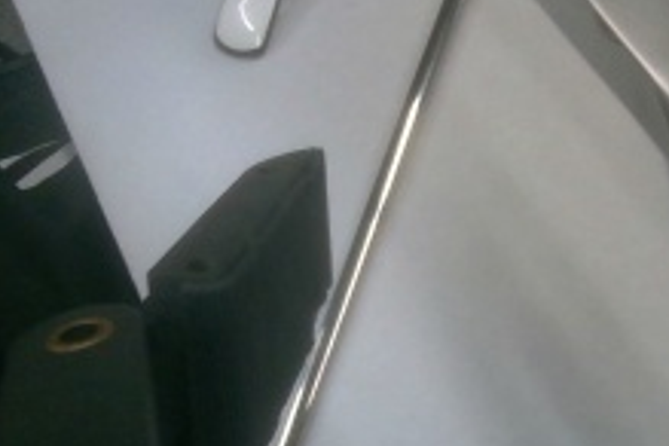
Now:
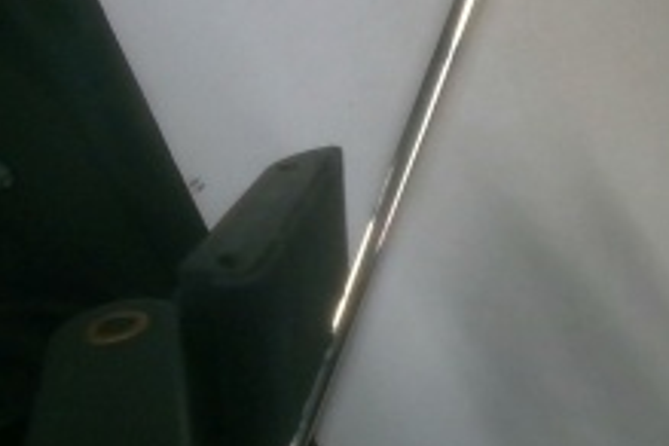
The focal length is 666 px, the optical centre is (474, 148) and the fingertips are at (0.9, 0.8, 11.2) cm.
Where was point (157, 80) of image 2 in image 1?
[138, 248]
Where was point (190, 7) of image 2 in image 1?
[168, 187]
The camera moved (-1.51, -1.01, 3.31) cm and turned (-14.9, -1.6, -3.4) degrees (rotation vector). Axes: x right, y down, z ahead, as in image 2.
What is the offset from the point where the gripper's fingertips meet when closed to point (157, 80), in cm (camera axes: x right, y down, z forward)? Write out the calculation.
In image 1: (138, 248)
Lens distortion: small
Without the rotation = (138, 248) rotated by (14.9, 1.6, 3.4) degrees = (161, 54)
Disparity in y = 54 − 80 = -26 px
Pixels from centre = 54 − 148 = -94 px
Depth = (focal length × move down − pixels from centre × move ahead) / disparity = (666 × (-1.01) − (-94) × 3.31) / (-26) = (-672.66 − (-311.14)) / (-26) = -361.52 / (-26) = 13.9 cm
Right of the camera = (x − centre x) × depth / focal length = (157 − 474) × 13.9 / 666 = -6.6 cm
Down from the camera = (y − centre y) × depth / focal length = (80 − 148) × 13.9 / 666 = -1.4 cm
Offset = (right, down, depth) − fingertips = (-6.6, -1.4, 13.9) − (0.9, 0.8, 11.2) = (-7.5, -2.2, 2.7) cm
Between the fingers? no
